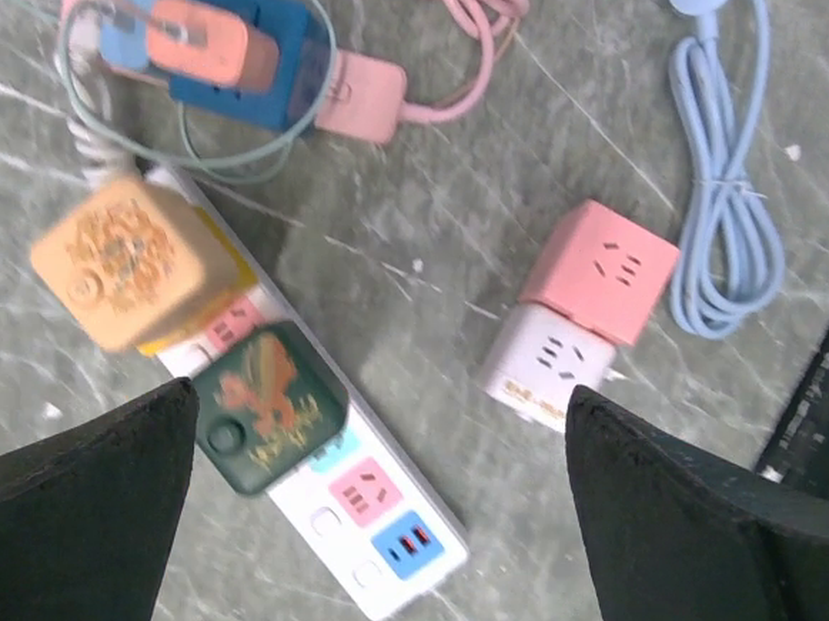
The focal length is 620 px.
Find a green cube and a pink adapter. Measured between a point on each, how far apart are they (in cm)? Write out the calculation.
Green cube: at (268, 406), depth: about 25.1 cm
Pink adapter: at (233, 47), depth: about 24.8 cm
Difference in the image plane: about 14.6 cm
Depth difference = 25.1 - 24.8 = 0.3 cm
Total distance = sqrt(difference in the image plane^2 + depth difference^2) = sqrt(14.6^2 + 0.3^2) = 14.6 cm
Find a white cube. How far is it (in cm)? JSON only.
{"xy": [544, 367], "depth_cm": 33.6}
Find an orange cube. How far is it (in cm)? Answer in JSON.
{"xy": [131, 260], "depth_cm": 24.5}
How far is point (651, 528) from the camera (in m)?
0.10
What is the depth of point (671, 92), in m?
0.38
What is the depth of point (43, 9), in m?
0.38
